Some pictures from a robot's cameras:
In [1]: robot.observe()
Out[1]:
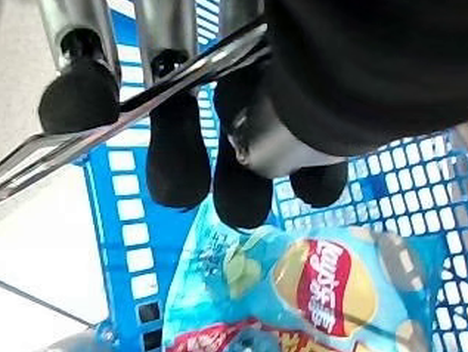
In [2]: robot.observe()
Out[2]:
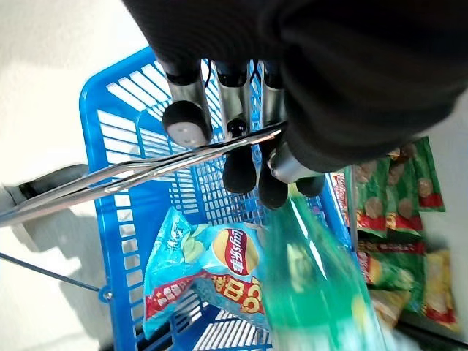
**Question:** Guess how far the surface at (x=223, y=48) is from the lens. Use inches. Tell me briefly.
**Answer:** 2.6 in.

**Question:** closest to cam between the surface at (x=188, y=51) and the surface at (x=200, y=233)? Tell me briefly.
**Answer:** The surface at (x=188, y=51), I think.

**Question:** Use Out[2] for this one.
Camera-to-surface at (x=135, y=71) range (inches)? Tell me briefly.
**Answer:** About 10.6 in from the camera.

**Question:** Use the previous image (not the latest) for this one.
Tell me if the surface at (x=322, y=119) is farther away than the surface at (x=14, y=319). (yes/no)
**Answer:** No

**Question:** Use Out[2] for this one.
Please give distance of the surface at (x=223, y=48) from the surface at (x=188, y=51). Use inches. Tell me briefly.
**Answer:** Close to 0.5 in.

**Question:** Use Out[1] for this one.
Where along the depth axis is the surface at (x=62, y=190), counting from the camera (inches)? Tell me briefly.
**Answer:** 21.7 in, roughly.

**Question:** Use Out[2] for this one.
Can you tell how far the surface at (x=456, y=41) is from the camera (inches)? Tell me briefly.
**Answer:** Looks like 1.6 in.

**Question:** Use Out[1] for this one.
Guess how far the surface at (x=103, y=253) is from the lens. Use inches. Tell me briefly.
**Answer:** Around 9.9 in.

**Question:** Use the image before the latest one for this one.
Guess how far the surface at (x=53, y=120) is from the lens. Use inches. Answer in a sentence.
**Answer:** The surface at (x=53, y=120) sits about 3.9 in away.

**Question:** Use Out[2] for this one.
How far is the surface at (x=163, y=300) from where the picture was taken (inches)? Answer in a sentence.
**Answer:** I'd say 9.8 in.

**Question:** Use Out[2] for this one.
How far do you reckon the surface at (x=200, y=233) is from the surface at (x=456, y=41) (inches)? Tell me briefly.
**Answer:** approx 10.5 in

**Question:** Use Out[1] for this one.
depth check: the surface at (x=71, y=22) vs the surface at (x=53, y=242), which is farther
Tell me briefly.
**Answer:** Farther: the surface at (x=53, y=242)

